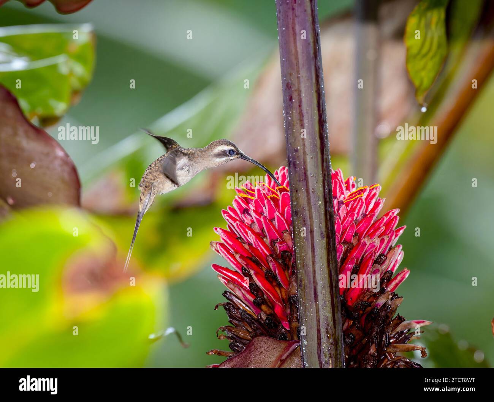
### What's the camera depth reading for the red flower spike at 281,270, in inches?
The red flower spike at 281,270 sits about 18.1in away.

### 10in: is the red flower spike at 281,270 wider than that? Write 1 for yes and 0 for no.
0

